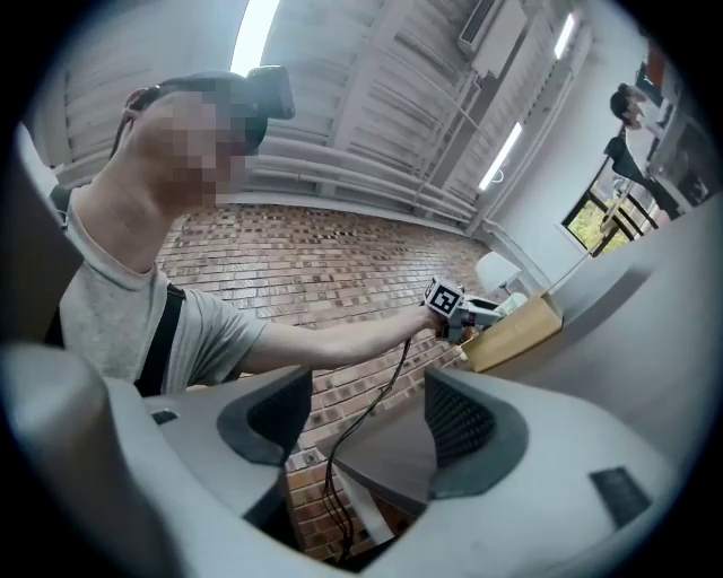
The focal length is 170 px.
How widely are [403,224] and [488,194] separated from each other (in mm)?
1941

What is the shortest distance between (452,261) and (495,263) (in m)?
1.081

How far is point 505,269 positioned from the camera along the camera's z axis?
58.4 cm

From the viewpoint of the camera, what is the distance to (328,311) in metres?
0.795

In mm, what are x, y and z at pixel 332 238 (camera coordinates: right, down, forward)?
(-214, -347, 1188)

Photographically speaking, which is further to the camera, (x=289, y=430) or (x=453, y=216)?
(x=453, y=216)

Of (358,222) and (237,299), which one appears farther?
(358,222)

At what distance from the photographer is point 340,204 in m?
1.605

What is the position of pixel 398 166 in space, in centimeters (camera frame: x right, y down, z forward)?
(43.9, -148.8, 182.6)

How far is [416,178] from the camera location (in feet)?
5.425

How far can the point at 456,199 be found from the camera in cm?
206.3

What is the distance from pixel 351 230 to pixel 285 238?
0.540m

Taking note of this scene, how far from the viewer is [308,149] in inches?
45.46

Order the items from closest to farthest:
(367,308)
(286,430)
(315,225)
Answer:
(286,430), (367,308), (315,225)

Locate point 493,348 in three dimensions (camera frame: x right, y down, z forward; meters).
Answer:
(0.259, 0.122, 0.279)

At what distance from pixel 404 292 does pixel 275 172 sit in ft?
4.681

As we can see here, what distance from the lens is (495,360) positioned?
270mm

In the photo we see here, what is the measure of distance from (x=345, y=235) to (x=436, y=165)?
1.688 meters

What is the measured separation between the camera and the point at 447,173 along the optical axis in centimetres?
191.3

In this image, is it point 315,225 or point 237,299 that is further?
point 315,225

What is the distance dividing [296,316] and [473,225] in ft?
10.112

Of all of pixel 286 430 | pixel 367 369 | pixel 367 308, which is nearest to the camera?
pixel 286 430

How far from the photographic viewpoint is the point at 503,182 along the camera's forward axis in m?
2.020
